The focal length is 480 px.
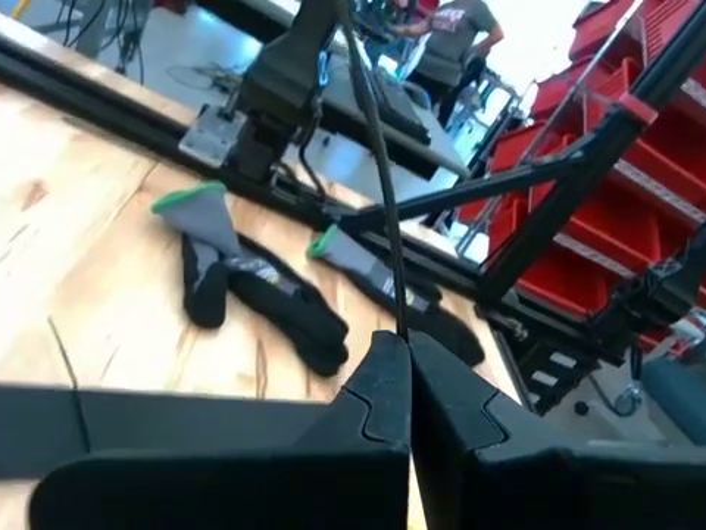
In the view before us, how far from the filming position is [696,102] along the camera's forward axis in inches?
66.87

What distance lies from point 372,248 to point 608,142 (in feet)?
1.02

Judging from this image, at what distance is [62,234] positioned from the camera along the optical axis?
1.233 feet

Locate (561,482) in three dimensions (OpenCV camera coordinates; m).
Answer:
(0.017, 0.018, 0.039)

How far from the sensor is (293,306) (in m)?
0.41

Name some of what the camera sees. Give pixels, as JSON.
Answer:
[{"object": "thin dark strand", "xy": [384, 180]}]

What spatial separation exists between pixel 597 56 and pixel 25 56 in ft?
7.42

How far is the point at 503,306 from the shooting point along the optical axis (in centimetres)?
69.3

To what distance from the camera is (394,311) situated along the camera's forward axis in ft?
1.78

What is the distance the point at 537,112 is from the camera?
2.49 m

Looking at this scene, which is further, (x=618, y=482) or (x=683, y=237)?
(x=683, y=237)

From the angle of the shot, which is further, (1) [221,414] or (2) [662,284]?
(2) [662,284]

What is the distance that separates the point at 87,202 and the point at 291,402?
256 millimetres

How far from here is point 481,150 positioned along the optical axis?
294.9 centimetres

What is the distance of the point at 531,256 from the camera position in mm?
641

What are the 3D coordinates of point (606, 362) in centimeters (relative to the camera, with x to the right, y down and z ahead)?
(41.9, 16.1, 77.0)

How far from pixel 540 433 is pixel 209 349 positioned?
33.0 cm

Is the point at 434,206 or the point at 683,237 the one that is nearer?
the point at 434,206
